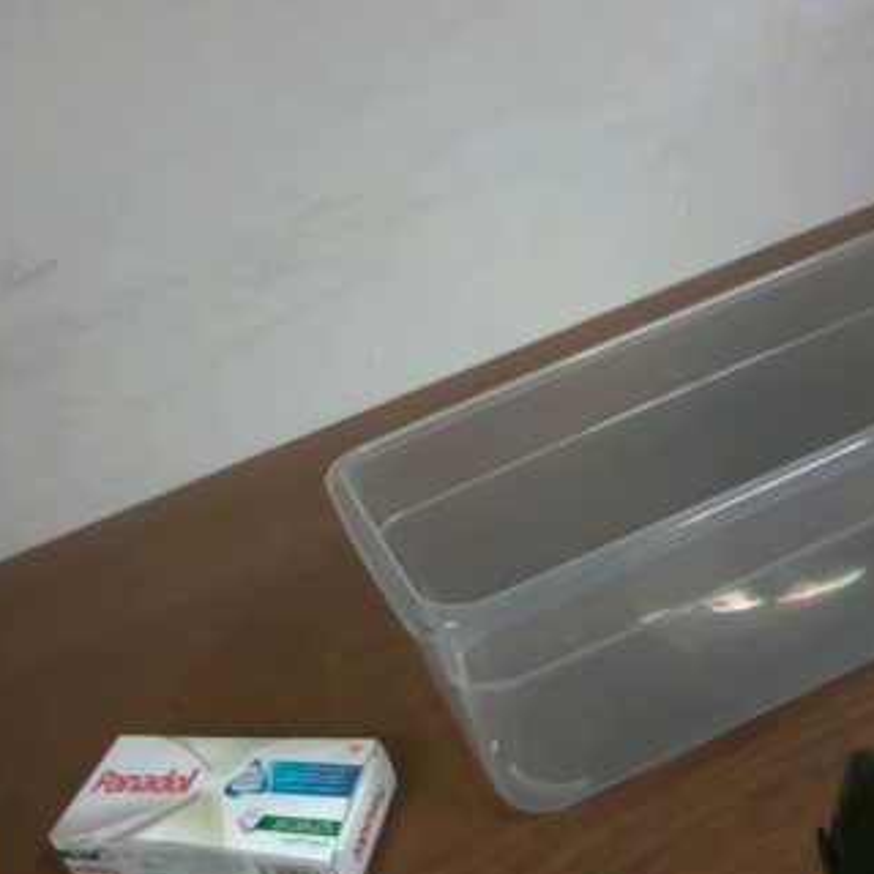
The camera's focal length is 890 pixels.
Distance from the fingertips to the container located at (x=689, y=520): 7.1 inches.
